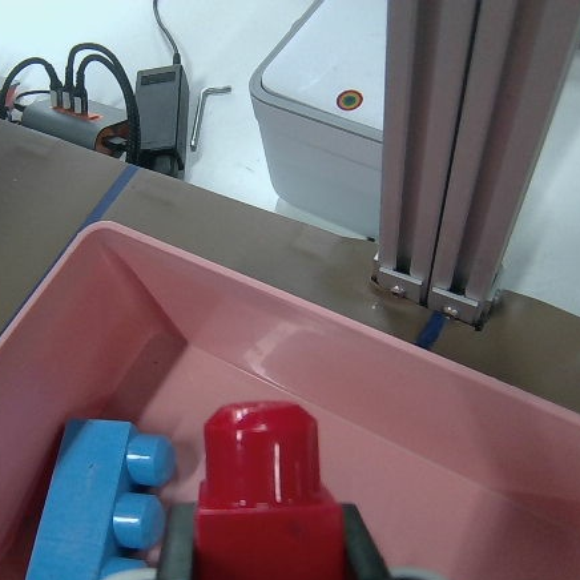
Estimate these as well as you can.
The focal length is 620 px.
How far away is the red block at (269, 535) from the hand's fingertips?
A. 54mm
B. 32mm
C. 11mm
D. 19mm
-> B
